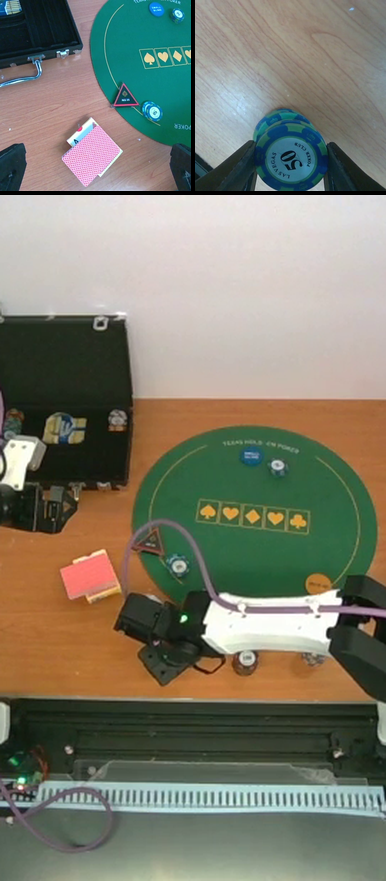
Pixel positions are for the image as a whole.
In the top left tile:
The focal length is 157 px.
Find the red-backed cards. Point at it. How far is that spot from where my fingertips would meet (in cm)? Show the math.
Where the fingertips would meet: pixel (98, 153), depth ≈ 9.5 cm
Red-backed cards: pixel (90, 156), depth ≈ 28.0 cm
Ahead = object depth - fingertip depth = 28.0 - 9.5 = 18.5 cm
Right of the fingertips ≈ -1.2 cm
Down from the fingertips ≈ 7.2 cm
Distance = √(ahead² + right² + down²) = √(18.5² + (-1.2)² + 7.2²) = 19.9 cm
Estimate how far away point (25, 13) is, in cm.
34.1
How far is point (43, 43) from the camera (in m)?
0.332
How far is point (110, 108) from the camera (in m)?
0.346
